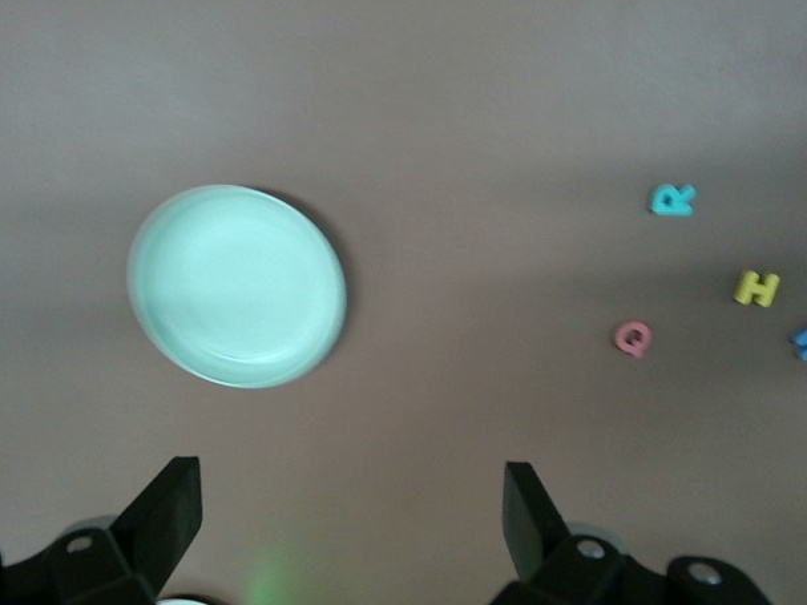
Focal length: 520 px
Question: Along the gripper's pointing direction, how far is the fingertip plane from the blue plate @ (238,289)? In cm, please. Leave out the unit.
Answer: 34.7

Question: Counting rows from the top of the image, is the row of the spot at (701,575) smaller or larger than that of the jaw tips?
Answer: larger

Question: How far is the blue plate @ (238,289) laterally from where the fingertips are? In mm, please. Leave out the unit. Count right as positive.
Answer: -135

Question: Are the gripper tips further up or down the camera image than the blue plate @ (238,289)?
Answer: down

